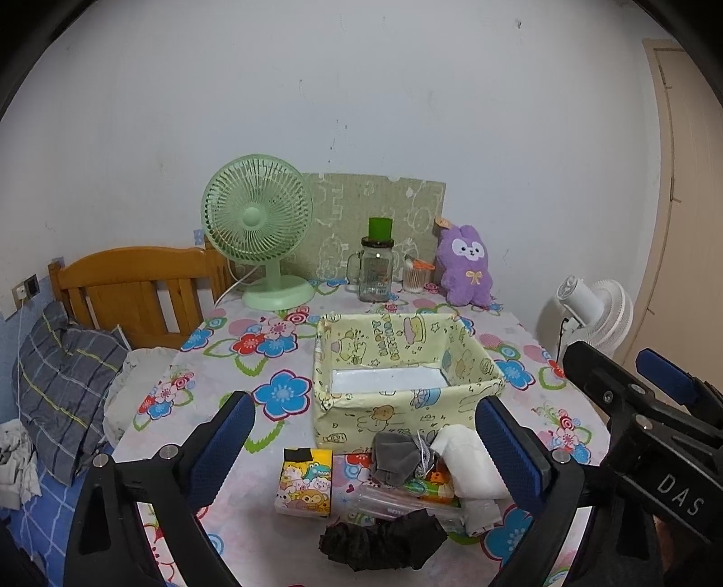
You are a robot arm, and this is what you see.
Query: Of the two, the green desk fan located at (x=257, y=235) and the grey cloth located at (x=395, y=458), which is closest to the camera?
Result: grey cloth
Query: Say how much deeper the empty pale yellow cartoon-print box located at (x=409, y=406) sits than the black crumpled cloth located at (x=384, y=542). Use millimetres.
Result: 71
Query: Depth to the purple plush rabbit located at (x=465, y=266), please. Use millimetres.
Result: 629
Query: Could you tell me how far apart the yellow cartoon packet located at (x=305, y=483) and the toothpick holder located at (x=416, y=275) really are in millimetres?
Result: 548
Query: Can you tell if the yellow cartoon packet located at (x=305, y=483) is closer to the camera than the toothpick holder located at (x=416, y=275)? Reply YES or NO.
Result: YES
